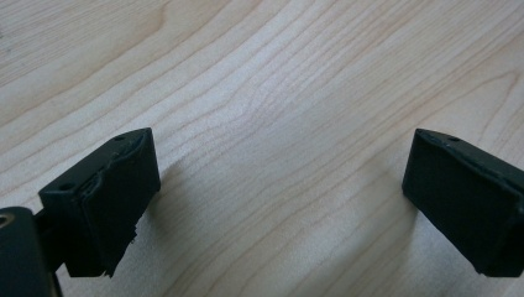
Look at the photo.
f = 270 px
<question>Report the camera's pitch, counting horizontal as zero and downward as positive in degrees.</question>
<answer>68</answer>
